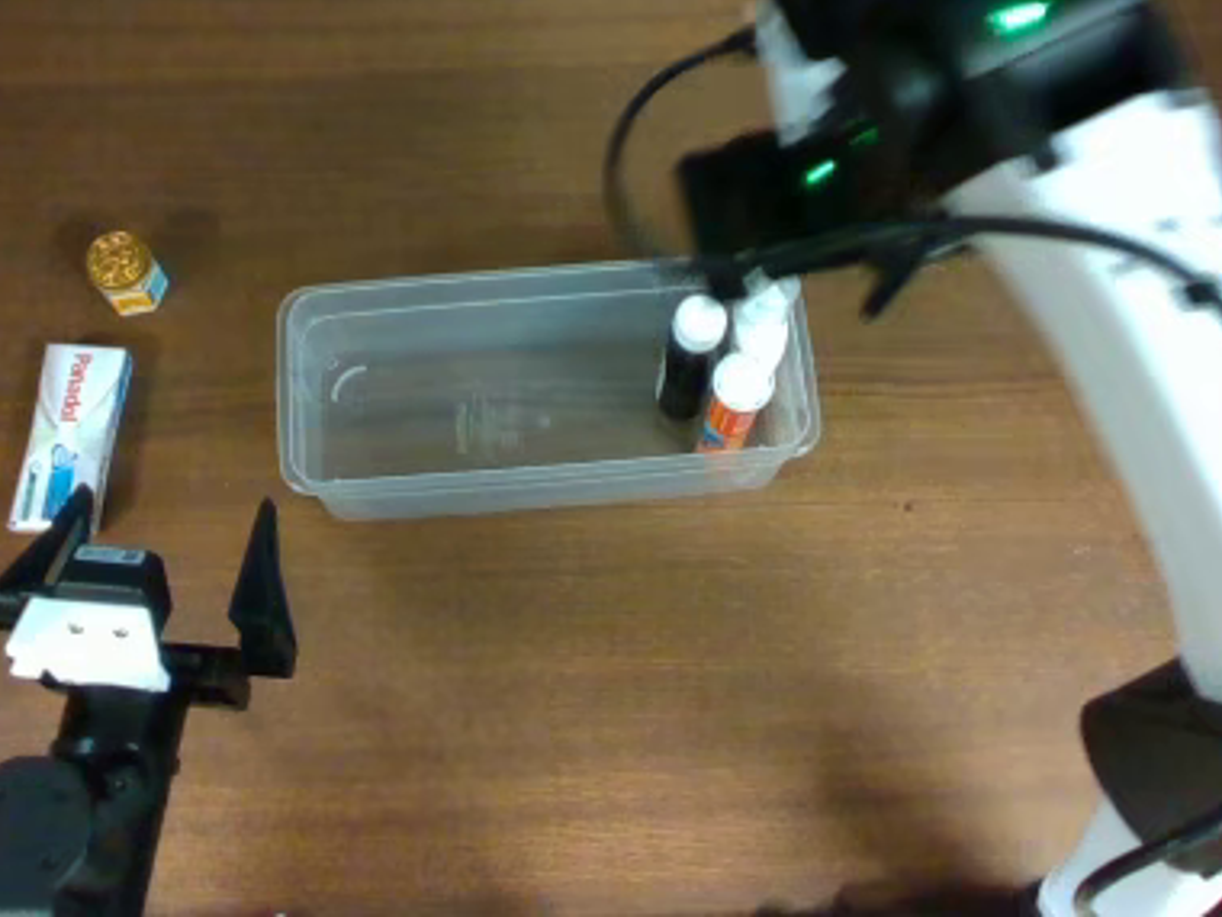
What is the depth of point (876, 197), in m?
0.545
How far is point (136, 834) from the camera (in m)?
0.669
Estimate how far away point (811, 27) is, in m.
0.526
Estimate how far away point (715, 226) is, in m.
0.626
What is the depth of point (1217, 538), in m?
0.429
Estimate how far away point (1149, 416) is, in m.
0.436
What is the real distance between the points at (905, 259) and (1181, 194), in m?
0.187
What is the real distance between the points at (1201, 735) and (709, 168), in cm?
29.9
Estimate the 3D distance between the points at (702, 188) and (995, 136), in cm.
20.9
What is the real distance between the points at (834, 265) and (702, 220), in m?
0.060
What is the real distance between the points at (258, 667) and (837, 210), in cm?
37.6
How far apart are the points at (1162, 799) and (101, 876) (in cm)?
42.2
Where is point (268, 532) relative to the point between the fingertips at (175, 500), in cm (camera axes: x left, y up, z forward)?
-5.1, -1.5, -1.1
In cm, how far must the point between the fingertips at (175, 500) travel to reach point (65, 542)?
6.1
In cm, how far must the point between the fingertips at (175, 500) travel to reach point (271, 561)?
6.2
